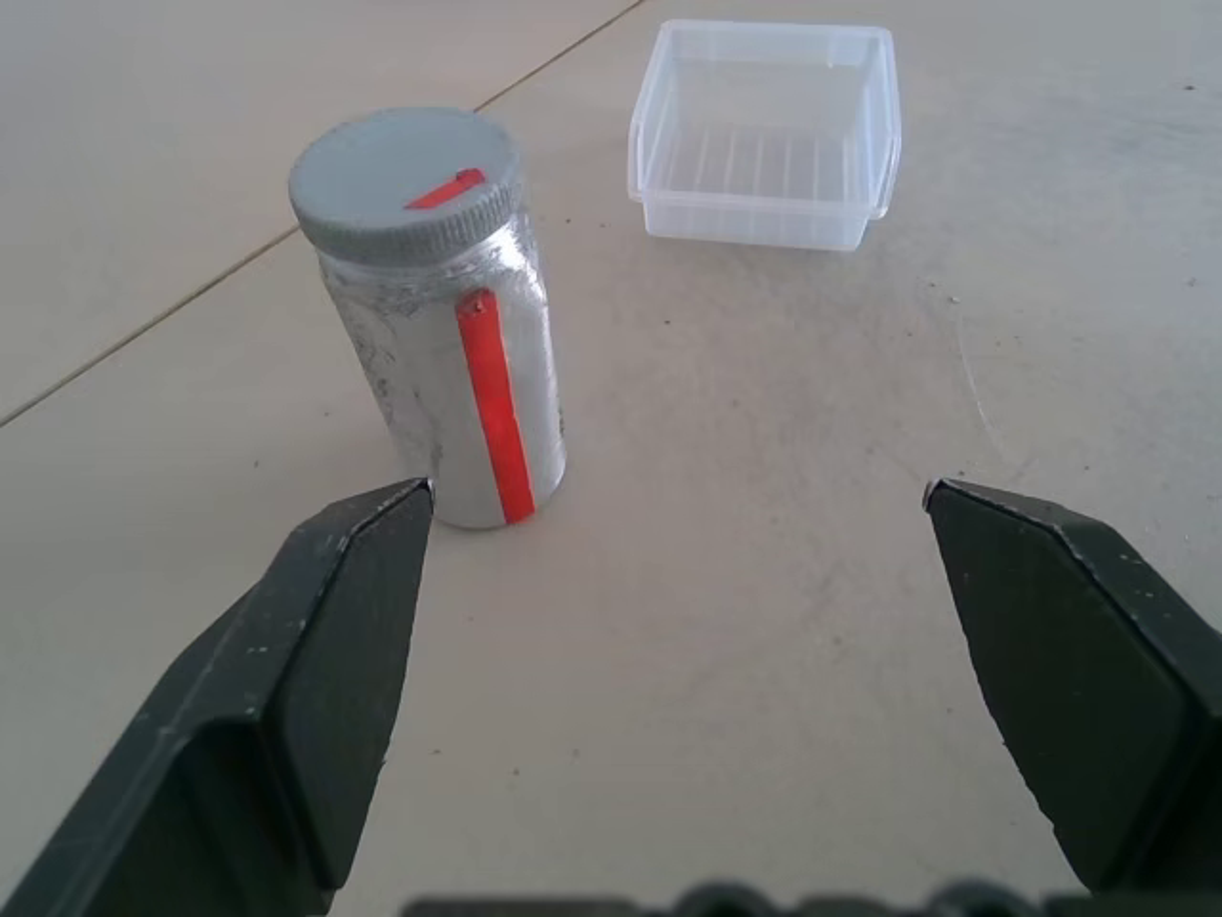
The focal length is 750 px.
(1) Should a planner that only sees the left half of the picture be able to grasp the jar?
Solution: Yes.
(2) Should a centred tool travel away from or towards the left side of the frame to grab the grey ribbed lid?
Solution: Towards.
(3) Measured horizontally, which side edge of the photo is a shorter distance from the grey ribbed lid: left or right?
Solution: Left.
